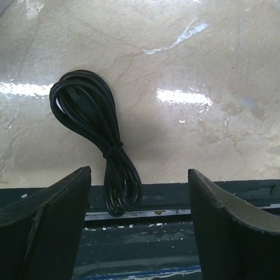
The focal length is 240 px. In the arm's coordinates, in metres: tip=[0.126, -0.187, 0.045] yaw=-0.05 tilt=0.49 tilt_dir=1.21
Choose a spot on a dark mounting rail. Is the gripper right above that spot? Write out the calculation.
Dark mounting rail: pixel (154, 244)
Going straight down, the gripper lands at: (132, 150)
Error right in the image ≈ 0.018 m
Error up in the image ≈ -0.100 m
Image right, in the arm's axes = (cos(yaw), sin(yaw)) = (cos(-0.05), sin(-0.05)) = (0.999, -0.050)
Image up, in the arm's axes = (-sin(yaw), cos(yaw)) = (0.050, 0.999)
Move = error right × image right + error up × image up = 0.018 × (0.999, -0.050) + (-0.100) × (0.050, 0.999) = (0.013, -0.101) m
New position = tip + move = (0.126, -0.187) + (0.013, -0.101) = (0.139, -0.288) m
Length of the move = √(0.013² + (-0.101)²) = 0.102 m
Lined up (within 0.02 m)? 0.102 ≥ 0.02, so no
